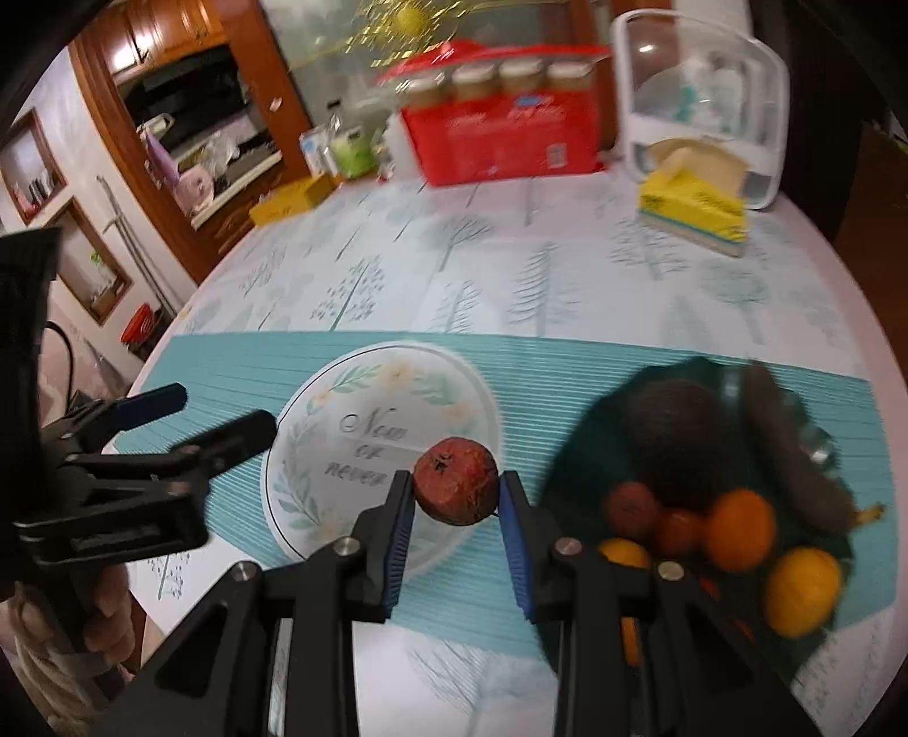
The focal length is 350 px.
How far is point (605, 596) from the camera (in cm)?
5.9
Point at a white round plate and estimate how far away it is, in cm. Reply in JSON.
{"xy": [376, 407], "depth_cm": 27.1}
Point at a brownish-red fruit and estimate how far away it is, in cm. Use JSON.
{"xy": [455, 477], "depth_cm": 11.0}
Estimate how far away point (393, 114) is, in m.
0.47
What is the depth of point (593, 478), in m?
0.19
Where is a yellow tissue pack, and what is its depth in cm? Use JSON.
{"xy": [688, 198], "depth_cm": 27.4}
